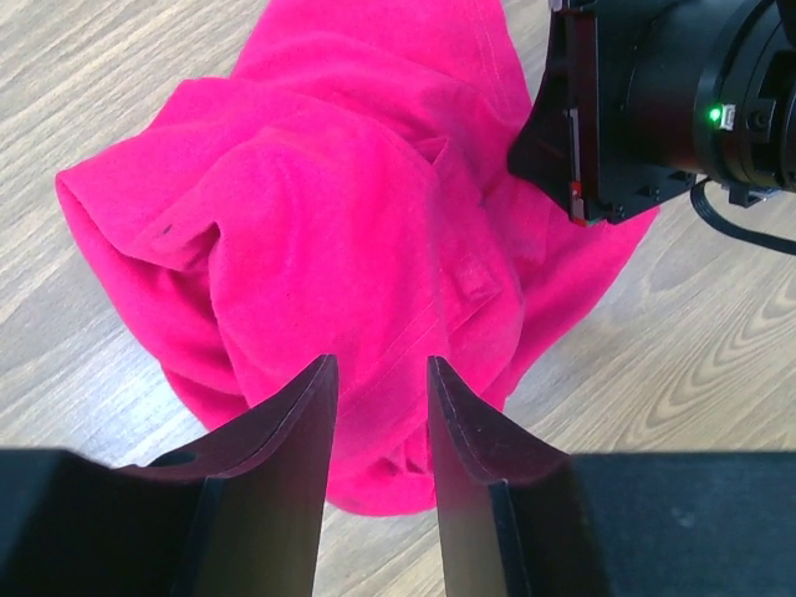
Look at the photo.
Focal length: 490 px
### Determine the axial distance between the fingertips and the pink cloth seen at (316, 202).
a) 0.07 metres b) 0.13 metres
a) 0.07 metres

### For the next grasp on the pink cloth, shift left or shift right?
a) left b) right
a) left

